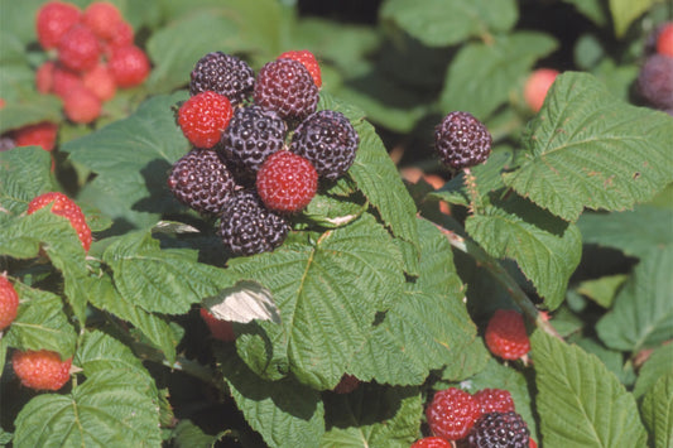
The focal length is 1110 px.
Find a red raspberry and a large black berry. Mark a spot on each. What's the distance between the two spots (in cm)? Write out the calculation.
Red raspberry: pixel (287, 182), depth ~ 23.2 cm
Large black berry: pixel (326, 143), depth ~ 23.6 cm
Difference across the image ~ 1.2 cm
Depth difference = 23.6 - 23.2 = 0.4 cm
Distance = sqrt(difference across the image**2 + depth difference**2) = sqrt(1.2**2 + 0.4**2) = 1.3 cm
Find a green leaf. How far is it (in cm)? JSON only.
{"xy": [328, 294], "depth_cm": 24.1}
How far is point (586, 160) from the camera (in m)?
0.274
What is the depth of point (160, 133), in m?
0.319
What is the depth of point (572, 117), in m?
0.284
